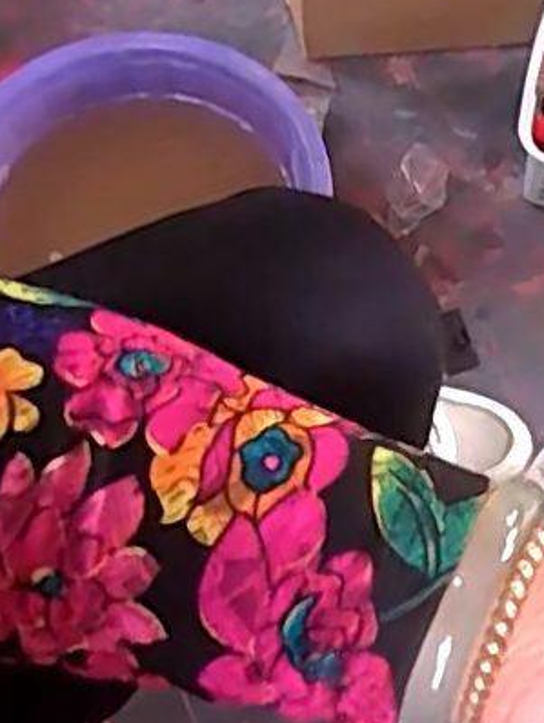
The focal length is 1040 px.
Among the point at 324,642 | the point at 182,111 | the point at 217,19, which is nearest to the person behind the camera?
the point at 324,642

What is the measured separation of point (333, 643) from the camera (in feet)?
0.877

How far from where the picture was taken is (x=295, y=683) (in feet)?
0.913

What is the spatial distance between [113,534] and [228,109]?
2.028 ft

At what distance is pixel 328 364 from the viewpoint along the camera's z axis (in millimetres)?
380

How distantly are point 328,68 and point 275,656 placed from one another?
746mm

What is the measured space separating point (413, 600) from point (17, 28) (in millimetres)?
872

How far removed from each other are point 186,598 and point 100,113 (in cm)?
65.2

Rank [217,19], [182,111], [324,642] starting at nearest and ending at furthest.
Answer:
1. [324,642]
2. [182,111]
3. [217,19]

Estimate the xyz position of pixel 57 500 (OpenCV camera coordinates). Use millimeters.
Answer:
(-55, 35, 282)

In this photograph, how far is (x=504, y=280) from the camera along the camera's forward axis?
2.809 feet

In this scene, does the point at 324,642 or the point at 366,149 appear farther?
the point at 366,149

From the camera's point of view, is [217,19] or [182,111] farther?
[217,19]

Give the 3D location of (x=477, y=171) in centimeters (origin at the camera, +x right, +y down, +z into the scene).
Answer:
(18.1, -16.7, 88.8)

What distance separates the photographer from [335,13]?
873 millimetres

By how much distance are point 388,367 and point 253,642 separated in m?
0.138

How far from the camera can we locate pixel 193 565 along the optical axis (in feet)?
0.907

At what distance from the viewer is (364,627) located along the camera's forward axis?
26.5 centimetres

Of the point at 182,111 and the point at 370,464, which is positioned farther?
the point at 182,111

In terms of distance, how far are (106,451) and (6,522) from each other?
3.1 centimetres

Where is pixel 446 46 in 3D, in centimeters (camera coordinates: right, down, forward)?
(15.9, -28.8, 91.5)

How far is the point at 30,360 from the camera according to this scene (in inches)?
11.67

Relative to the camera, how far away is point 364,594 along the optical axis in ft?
0.862
